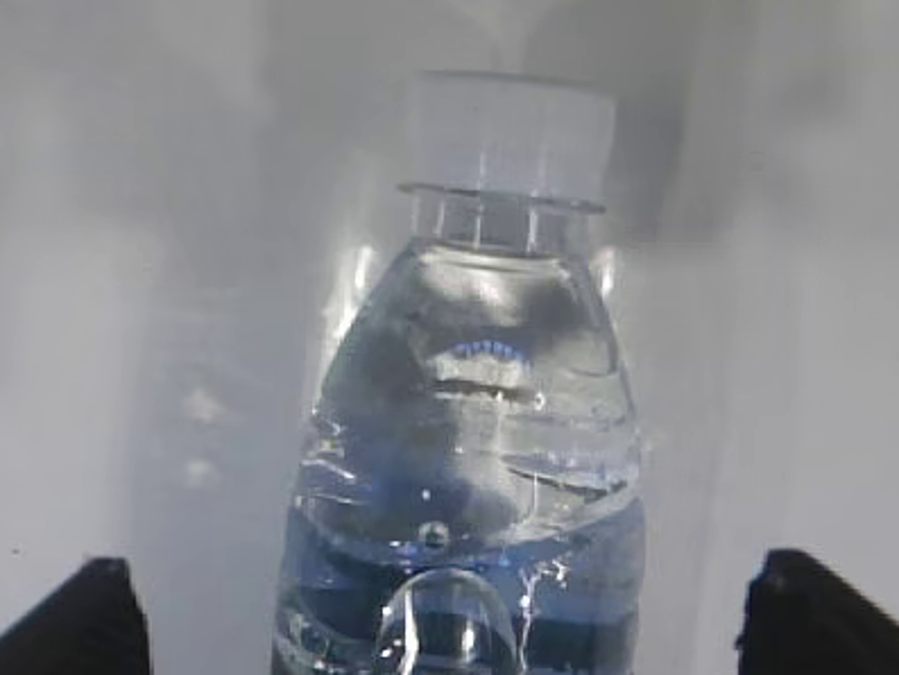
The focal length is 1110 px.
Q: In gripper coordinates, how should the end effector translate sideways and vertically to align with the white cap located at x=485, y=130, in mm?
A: The gripper should go 8 mm to the right and 36 mm up.
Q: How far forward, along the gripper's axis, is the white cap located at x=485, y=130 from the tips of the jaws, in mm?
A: Still 59 mm.
